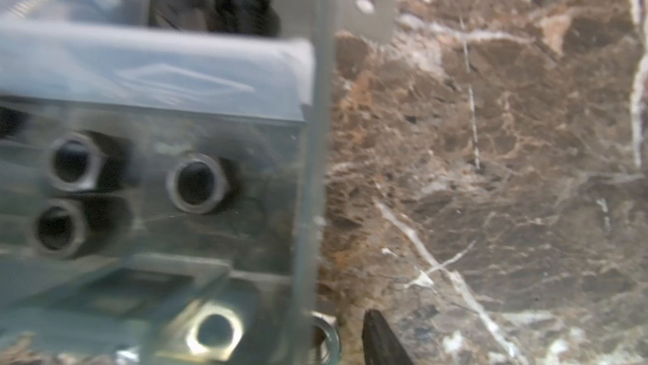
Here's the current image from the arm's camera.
Q1. Say how far the tool tip is from the silver nut near 87,161. No need to be exact.
A1. 10 cm.

